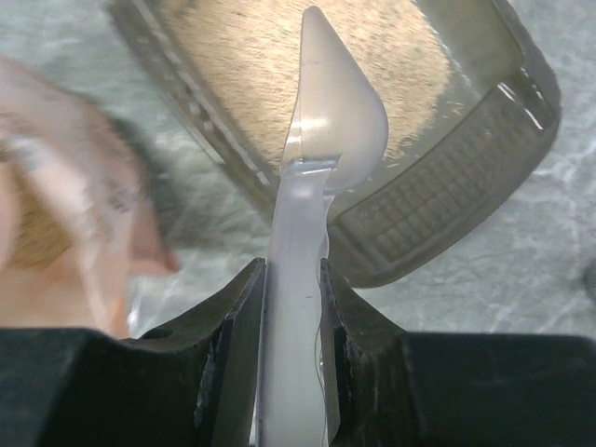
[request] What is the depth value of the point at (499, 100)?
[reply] Around 29.3 cm.
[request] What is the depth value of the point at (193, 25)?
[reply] Around 33.8 cm.
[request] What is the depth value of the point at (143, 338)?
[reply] Around 7.1 cm.
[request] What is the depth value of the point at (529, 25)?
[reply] Around 37.0 cm.
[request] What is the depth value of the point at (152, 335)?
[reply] Around 7.2 cm.
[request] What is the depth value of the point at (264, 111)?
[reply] Around 34.2 cm.
